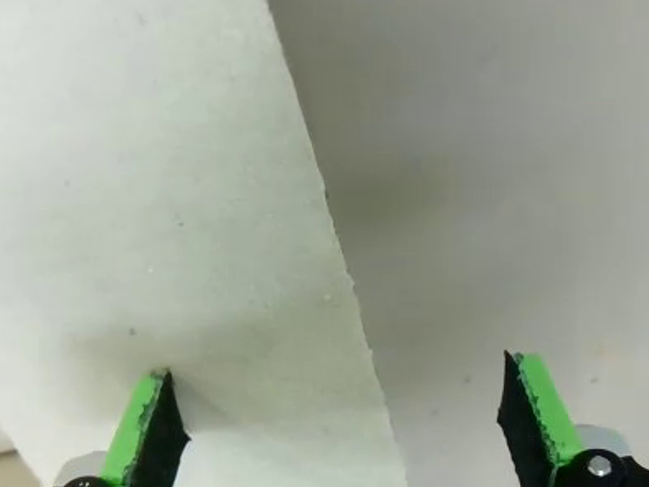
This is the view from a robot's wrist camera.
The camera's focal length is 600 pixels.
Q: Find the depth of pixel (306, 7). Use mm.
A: 227 mm
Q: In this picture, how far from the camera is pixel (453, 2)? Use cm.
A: 23.0 cm
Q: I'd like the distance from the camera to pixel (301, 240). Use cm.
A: 12.3 cm
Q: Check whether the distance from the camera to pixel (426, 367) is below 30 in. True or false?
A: True
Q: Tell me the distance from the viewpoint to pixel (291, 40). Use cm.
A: 23.2 cm
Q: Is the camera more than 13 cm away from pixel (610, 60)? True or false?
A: True
